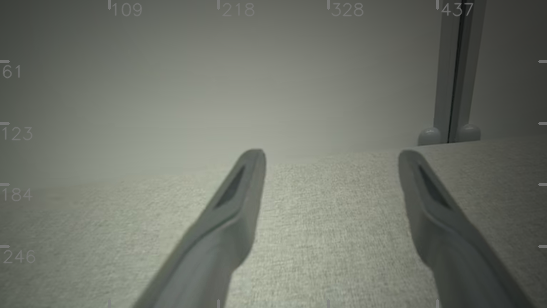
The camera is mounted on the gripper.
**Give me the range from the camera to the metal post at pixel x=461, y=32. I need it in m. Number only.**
0.521

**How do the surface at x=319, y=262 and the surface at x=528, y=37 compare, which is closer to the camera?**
surface at x=319, y=262

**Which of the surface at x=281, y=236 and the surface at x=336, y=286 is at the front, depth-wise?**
surface at x=336, y=286

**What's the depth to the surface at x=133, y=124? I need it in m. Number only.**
0.631

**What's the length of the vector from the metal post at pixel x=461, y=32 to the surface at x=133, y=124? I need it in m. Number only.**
0.560

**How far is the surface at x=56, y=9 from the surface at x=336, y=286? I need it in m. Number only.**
0.571

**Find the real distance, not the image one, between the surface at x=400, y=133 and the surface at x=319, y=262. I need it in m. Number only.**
0.463

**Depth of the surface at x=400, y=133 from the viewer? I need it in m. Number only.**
0.597

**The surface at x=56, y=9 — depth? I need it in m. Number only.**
0.547

